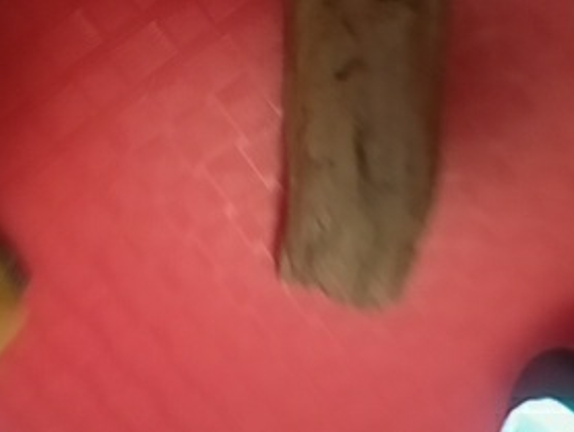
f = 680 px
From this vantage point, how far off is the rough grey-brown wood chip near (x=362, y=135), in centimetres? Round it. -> About 9 centimetres.
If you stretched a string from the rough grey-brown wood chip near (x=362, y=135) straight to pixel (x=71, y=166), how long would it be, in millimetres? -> Estimated: 47 millimetres.
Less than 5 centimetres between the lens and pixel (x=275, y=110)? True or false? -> false
